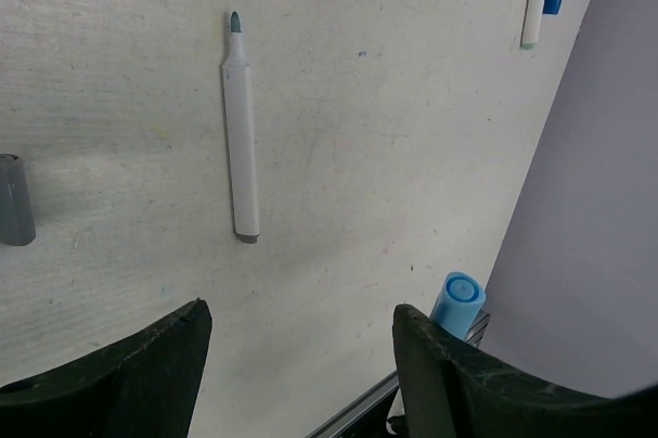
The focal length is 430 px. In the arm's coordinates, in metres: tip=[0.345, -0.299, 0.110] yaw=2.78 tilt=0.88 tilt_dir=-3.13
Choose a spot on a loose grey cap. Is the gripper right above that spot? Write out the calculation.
Loose grey cap: pixel (9, 198)
Where the gripper would land: (157, 226)
Gap right in the picture ≈ -0.053 m
Gap up in the picture ≈ 0.036 m
Picture right, in the arm's axes = (cos(yaw), sin(yaw)) = (cos(2.78), sin(2.78)) = (-0.935, 0.354)
Picture up, in the arm's axes = (-sin(yaw), cos(yaw)) = (-0.354, -0.935)
Move = gap right · picture right + gap up · picture up = -0.053 · (-0.935, 0.354) + 0.036 · (-0.354, -0.935) = (0.037, -0.052) m
Target = tip + move = (0.345, -0.299) + (0.037, -0.052) = (0.382, -0.351) m
Distance to move = √(0.037² + (-0.052)²) = 0.064 m
Lined up (within 0.02 m)? 0.064 ≥ 0.02, so no
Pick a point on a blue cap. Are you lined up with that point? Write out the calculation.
Blue cap: pixel (456, 304)
Where the gripper would land: (157, 226)
Gap right in the picture ≈ 0.014 m
Gap up in the picture ≈ 0.021 m (measured in the arm's xy plane; from this camera angle, the point appears below the landing spot)
Picture right, in the arm's axes = (cos(yaw), sin(yaw)) = (cos(2.78), sin(2.78)) = (-0.935, 0.354)
Picture up, in the arm's axes = (-sin(yaw), cos(yaw)) = (-0.354, -0.935)
Move = gap right · picture right + gap up · picture up = 0.014 · (-0.935, 0.354) + 0.021 · (-0.354, -0.935) = (-0.021, -0.015) m
Target = tip + move = (0.345, -0.299) + (-0.021, -0.015) = (0.324, -0.314) m
Distance to move = √((-0.021)² + (-0.015)²) = 0.026 m
Lined up (within 0.02 m)? 0.026 ≥ 0.02, so no
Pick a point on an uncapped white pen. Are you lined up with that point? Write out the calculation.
Uncapped white pen: pixel (240, 130)
Where the gripper would land: (157, 226)
Gap right in the picture ≈ 0.046 m
Gap up in the picture ≈ 0.037 m
Picture right, in the arm's axes = (cos(yaw), sin(yaw)) = (cos(2.78), sin(2.78)) = (-0.935, 0.354)
Picture up, in the arm's axes = (-sin(yaw), cos(yaw)) = (-0.354, -0.935)
Move = gap right · picture right + gap up · picture up = 0.046 · (-0.935, 0.354) + 0.037 · (-0.354, -0.935) = (-0.056, -0.018) m
Target = tip + move = (0.345, -0.299) + (-0.056, -0.018) = (0.289, -0.317) m
Distance to move = √((-0.056)² + (-0.018)²) = 0.059 m
Lined up (within 0.02 m)? 0.059 ≥ 0.02, so no
